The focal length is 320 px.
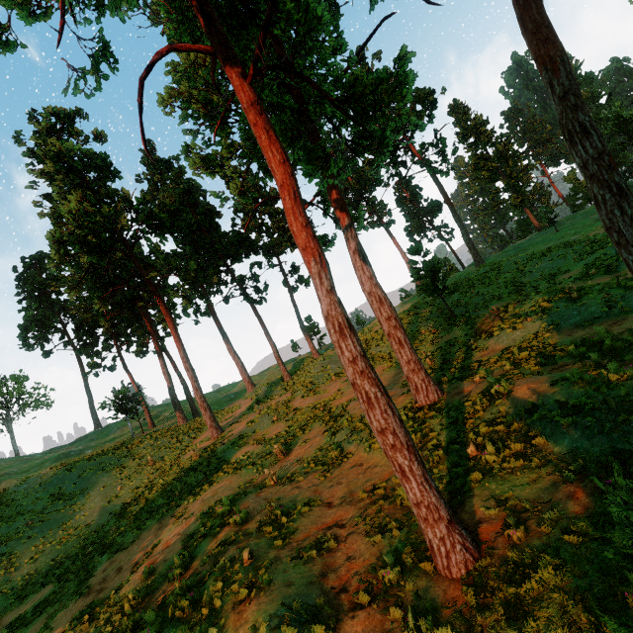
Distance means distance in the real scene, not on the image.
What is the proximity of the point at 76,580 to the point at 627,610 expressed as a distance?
66.0 feet

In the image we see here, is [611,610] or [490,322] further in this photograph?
[490,322]

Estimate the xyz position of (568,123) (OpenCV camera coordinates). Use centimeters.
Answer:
(641, -492, 805)

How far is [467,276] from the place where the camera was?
116 ft

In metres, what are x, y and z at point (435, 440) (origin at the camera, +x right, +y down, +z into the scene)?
(3.59, 3.74, 9.55)

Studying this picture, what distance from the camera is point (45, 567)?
58.9 feet

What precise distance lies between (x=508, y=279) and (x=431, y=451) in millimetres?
23038

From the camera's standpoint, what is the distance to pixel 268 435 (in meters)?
19.3

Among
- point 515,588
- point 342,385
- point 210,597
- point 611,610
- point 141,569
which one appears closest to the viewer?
point 611,610

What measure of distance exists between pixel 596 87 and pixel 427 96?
54.3m

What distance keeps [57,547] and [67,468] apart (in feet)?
30.9

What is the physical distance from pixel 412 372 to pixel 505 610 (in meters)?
7.80

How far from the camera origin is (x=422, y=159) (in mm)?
36812

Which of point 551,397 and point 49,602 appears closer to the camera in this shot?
point 551,397

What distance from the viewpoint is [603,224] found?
26.5ft

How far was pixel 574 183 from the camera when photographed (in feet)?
175

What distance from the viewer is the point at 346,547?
761 centimetres

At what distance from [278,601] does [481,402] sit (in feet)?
23.4

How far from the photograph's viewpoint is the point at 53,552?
61.5ft

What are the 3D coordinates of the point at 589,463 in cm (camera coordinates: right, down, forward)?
(524, 281, 606)

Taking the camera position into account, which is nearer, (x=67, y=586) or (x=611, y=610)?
(x=611, y=610)

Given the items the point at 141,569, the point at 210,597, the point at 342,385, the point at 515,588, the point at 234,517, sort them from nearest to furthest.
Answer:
the point at 515,588 < the point at 210,597 < the point at 234,517 < the point at 141,569 < the point at 342,385

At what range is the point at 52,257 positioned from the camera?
20.5 metres
